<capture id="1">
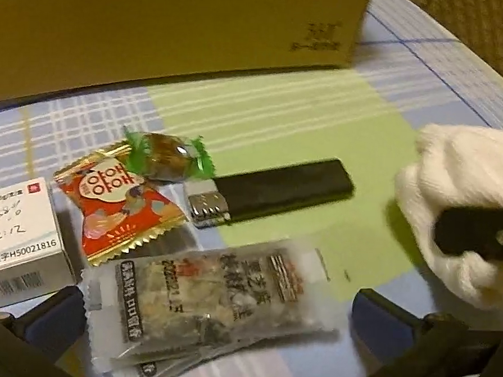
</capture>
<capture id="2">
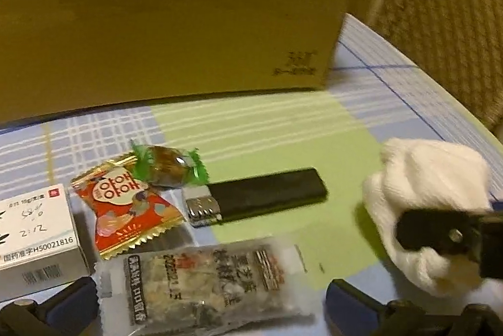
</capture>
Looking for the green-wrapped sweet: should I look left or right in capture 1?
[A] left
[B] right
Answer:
A
